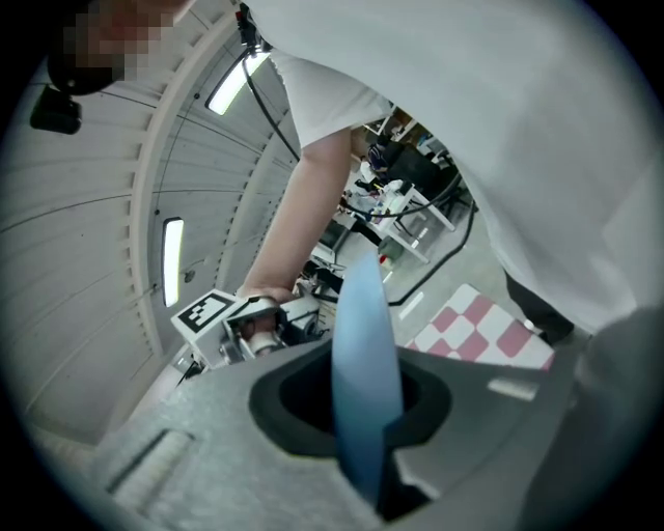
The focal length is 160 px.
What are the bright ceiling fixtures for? Lighting the room
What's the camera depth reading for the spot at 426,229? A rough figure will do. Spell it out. Eighty-one inches
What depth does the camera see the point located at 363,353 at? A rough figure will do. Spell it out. Three inches
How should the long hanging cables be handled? Keep them clear of moving parts and avoid pulling on them.
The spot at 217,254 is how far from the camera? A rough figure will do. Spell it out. One hundred eleven inches
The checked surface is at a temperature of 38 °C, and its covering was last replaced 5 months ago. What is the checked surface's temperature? 38 °C
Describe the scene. A person in a white top reaches an arm toward a device bearing a black-and-white square marker, with a pale blue blade-like piece in the foreground. Behind them is a workspace with white tables, cables and a red-and-white checked surface. The ribbed, curved ceiling has bright rectangular lights.
